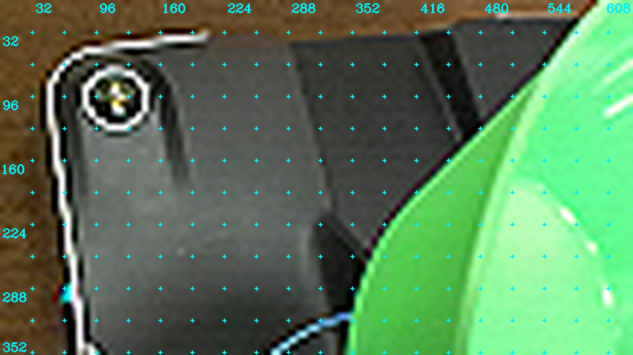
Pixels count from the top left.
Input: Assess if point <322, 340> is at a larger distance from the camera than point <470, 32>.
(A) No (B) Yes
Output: (A) No
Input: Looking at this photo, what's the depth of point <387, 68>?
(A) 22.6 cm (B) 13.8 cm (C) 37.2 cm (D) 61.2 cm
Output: (D) 61.2 cm
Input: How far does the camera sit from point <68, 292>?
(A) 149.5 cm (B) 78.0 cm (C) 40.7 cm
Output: (C) 40.7 cm
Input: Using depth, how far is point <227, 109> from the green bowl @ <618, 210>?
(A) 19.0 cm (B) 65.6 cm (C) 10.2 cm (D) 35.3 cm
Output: (D) 35.3 cm
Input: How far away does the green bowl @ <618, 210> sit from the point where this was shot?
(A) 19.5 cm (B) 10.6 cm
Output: (A) 19.5 cm
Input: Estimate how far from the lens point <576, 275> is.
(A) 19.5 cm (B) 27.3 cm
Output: (A) 19.5 cm
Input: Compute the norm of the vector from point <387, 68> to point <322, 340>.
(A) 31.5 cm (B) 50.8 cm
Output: (A) 31.5 cm
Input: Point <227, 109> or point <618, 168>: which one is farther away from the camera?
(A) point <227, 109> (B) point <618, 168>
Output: (A) point <227, 109>
